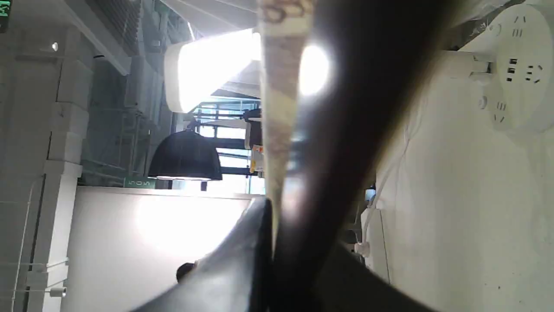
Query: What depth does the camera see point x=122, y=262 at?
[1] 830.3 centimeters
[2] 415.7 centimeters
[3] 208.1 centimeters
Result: [2] 415.7 centimeters
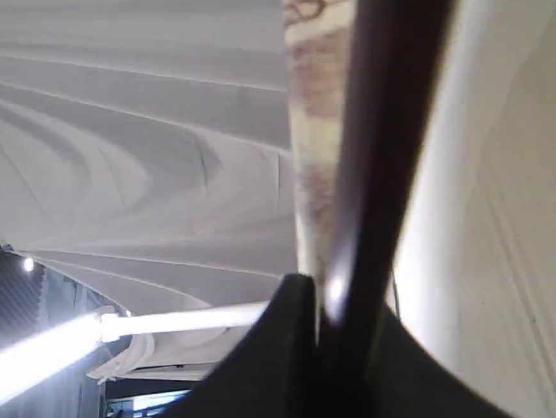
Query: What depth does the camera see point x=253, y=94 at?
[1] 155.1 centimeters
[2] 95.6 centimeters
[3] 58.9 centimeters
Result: [1] 155.1 centimeters
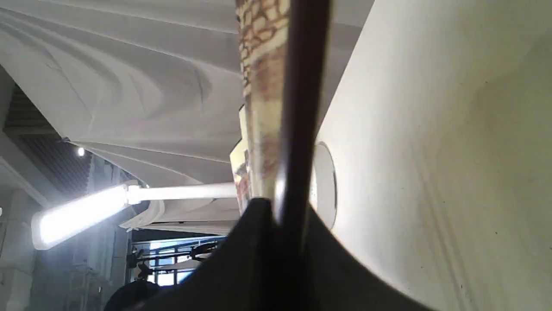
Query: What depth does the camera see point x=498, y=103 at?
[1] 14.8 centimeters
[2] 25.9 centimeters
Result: [2] 25.9 centimeters
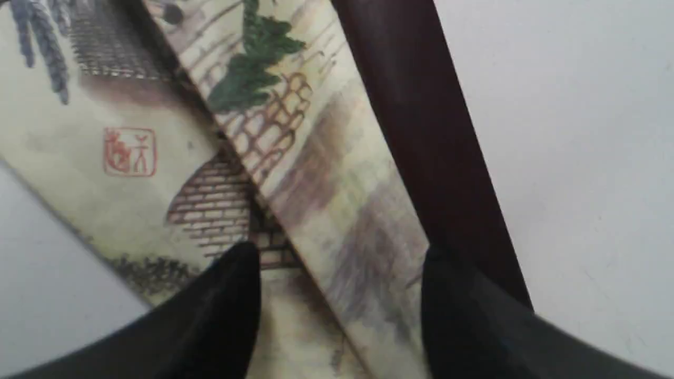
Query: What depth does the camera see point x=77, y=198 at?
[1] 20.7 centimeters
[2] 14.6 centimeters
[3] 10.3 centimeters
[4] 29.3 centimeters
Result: [2] 14.6 centimeters
